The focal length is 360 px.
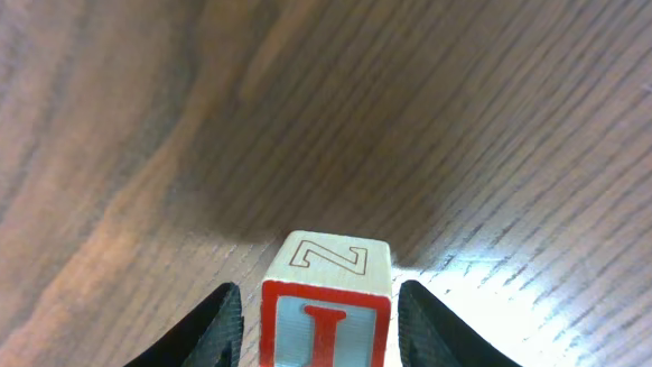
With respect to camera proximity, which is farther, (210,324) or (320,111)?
(320,111)

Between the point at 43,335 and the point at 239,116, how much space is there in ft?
0.383

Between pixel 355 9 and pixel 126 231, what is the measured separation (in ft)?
0.326

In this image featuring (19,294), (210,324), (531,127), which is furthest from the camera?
(19,294)

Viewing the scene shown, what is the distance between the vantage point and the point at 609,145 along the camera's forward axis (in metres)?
0.093

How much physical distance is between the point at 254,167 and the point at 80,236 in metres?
0.069

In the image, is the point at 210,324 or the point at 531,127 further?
the point at 531,127

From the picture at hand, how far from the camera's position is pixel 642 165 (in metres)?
0.093

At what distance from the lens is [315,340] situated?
0.273 feet

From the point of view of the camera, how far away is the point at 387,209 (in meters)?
0.105

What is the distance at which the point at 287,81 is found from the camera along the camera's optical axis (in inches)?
3.93

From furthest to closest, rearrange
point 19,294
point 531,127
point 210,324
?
1. point 19,294
2. point 531,127
3. point 210,324

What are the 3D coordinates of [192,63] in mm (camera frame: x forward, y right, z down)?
(102, -38, -34)

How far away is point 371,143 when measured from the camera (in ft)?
0.330

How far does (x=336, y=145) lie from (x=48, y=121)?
9.3 centimetres

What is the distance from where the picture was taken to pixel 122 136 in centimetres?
11.1

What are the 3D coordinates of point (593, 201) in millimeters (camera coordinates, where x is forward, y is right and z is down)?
(97, 70, 5)

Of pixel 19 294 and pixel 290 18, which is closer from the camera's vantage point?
pixel 290 18

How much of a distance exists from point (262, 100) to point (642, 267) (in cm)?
11.2

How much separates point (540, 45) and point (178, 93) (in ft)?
0.320

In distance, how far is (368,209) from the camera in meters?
0.105

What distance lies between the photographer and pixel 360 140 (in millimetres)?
101

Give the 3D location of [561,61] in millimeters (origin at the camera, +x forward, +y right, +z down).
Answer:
(90, 58, -30)
